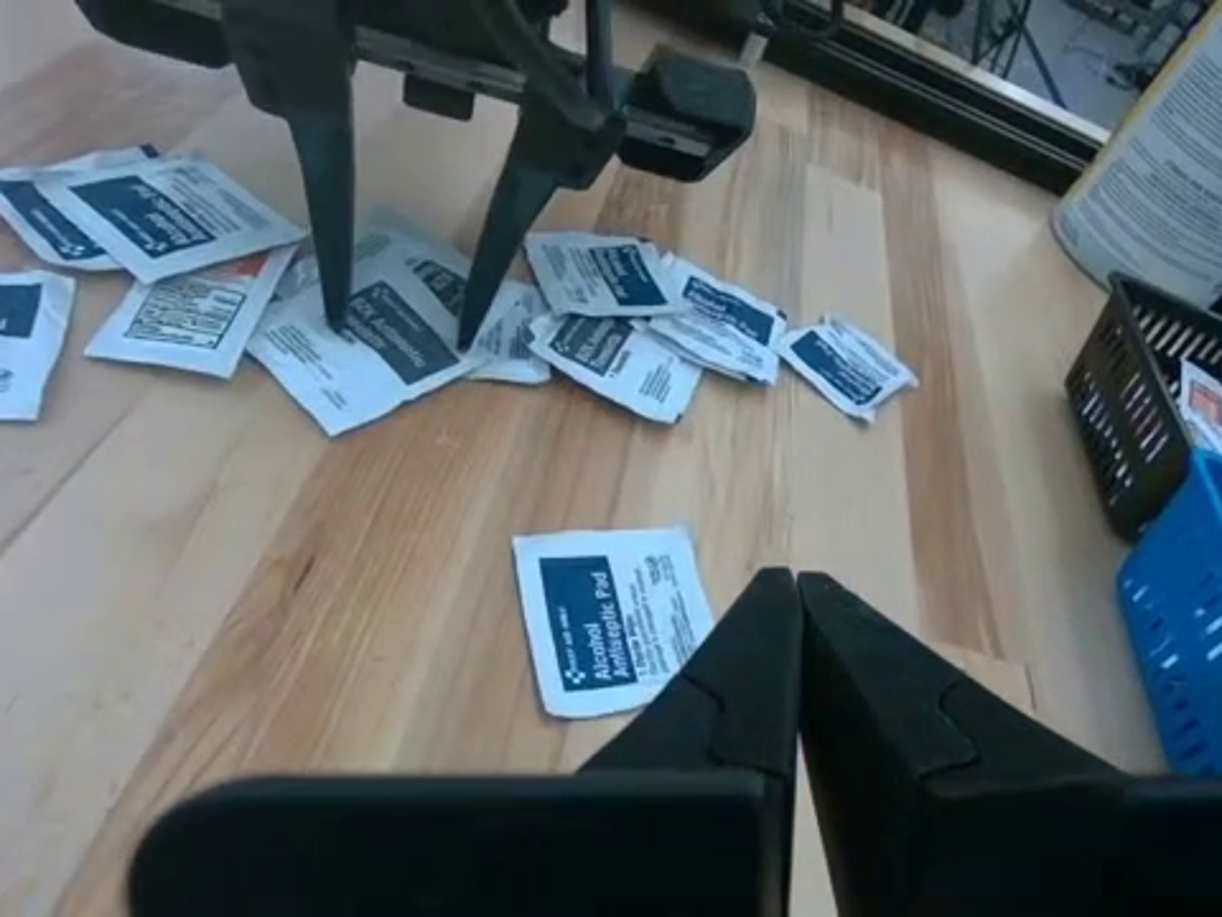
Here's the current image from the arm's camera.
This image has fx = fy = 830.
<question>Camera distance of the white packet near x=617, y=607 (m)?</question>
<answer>0.22</answer>
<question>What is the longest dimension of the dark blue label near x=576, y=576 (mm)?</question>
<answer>35</answer>
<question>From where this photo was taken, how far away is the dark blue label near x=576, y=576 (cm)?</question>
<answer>22</answer>
